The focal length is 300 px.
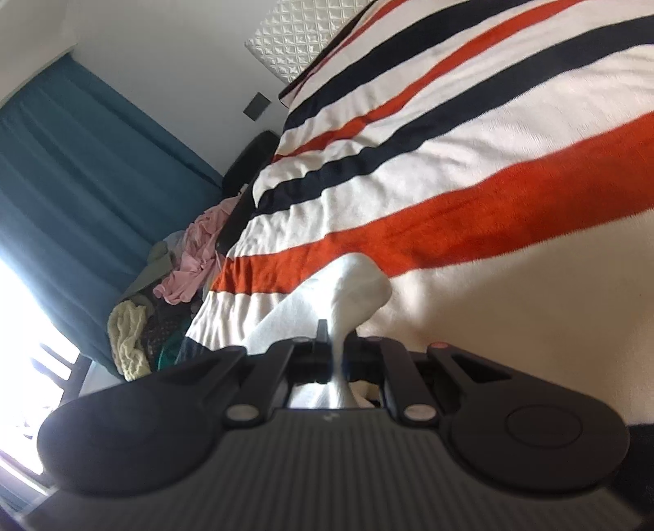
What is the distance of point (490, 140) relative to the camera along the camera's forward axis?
254mm

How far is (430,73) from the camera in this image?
461 mm

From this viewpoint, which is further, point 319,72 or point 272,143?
point 272,143

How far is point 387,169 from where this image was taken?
1.285 feet

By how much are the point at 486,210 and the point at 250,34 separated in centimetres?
137.7

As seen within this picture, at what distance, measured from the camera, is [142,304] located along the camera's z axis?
1.249 meters

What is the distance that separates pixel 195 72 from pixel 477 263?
1724 mm

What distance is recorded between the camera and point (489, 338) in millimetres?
165

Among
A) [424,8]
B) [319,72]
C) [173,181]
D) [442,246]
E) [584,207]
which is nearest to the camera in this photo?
[584,207]

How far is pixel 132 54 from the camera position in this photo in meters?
1.218

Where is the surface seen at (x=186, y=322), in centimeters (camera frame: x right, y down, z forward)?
(-62.9, 26.8, 117.7)

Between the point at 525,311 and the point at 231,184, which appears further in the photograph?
the point at 231,184

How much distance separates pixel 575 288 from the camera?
0.133 metres

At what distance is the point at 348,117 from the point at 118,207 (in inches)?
59.86

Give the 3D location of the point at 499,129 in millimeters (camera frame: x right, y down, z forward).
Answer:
(163, -128, 249)

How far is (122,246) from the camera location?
1.432m

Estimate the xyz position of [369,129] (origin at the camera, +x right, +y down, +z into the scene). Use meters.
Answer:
(0.069, -0.251, 0.547)

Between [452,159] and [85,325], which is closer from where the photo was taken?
[452,159]

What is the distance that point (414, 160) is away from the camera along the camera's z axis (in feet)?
1.149

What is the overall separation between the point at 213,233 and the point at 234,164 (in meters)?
0.679

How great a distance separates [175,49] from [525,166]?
1.749m

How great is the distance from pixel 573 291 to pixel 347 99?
2.383 feet

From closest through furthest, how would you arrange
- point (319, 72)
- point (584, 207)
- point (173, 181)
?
point (584, 207), point (319, 72), point (173, 181)
